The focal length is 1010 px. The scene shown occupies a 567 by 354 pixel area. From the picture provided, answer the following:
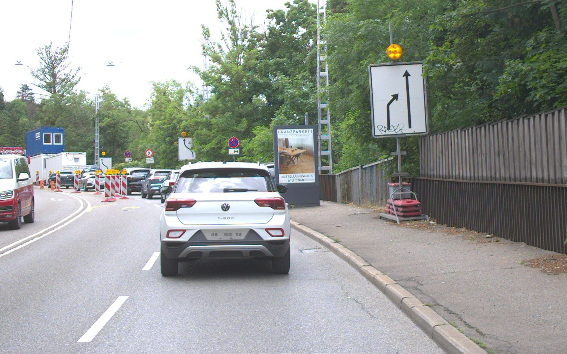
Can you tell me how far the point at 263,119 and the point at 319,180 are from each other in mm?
36862

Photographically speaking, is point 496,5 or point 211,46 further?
point 211,46

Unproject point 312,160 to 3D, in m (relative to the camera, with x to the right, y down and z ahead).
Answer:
(0.98, -0.40, 32.13)

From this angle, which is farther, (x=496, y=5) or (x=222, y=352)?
(x=496, y=5)

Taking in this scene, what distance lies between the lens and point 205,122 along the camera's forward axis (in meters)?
63.9

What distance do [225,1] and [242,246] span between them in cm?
5765

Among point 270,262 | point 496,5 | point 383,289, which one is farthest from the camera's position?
point 496,5

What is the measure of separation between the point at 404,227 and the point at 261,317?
11.3 m

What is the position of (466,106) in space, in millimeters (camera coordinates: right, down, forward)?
(4791, -1729, 26190)

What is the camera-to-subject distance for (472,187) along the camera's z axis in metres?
19.0

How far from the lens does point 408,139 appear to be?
24.5 meters

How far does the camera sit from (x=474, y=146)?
62.4 ft

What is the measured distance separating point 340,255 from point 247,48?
1898 inches

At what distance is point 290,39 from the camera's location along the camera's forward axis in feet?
215

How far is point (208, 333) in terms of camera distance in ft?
29.5

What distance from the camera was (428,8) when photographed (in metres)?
24.0

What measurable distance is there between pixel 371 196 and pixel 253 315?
2031 cm

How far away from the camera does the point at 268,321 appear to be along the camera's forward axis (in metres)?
9.85

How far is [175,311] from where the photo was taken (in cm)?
1041

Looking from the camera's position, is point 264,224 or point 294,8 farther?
point 294,8

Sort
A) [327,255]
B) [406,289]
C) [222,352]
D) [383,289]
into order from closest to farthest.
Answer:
1. [222,352]
2. [406,289]
3. [383,289]
4. [327,255]

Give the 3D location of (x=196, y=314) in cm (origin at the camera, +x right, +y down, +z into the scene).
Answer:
(-87, 143, 1028)

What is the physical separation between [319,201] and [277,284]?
19324 millimetres
